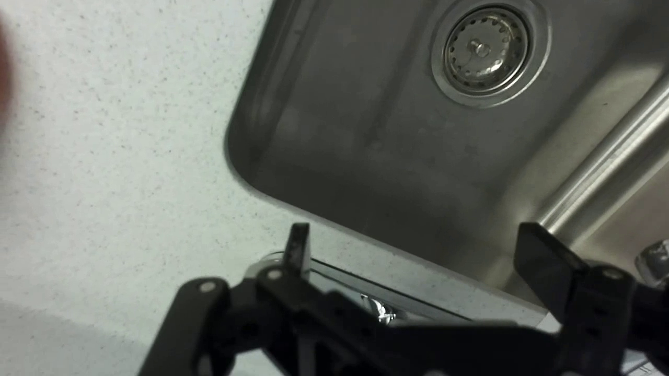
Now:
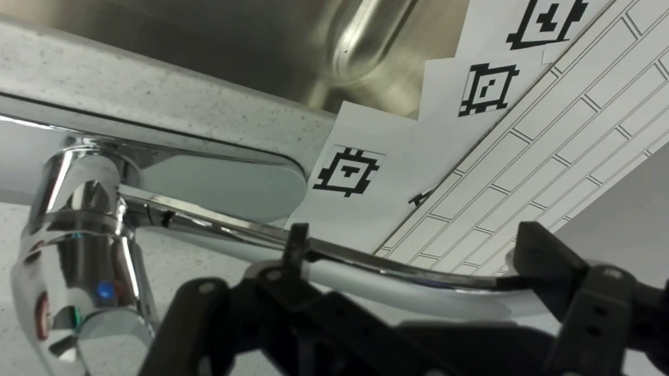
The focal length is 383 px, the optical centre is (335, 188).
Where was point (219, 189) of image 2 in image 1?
hidden
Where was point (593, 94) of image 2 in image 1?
out of view
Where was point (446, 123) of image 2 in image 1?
hidden
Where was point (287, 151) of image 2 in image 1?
hidden
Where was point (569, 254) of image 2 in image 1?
on the gripper
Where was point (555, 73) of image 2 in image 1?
out of view
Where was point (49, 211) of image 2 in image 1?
hidden
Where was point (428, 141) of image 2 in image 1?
hidden
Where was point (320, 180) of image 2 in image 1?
hidden
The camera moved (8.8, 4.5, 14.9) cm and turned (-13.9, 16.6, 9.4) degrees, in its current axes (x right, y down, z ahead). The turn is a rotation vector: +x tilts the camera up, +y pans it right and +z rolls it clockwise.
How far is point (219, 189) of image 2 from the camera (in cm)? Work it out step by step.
In image 1: hidden, so can't triangulate
Estimated depth ≈ 24.4 cm
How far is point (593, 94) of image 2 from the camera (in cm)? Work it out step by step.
In image 1: out of view, so can't triangulate
Estimated depth ≈ 30.6 cm
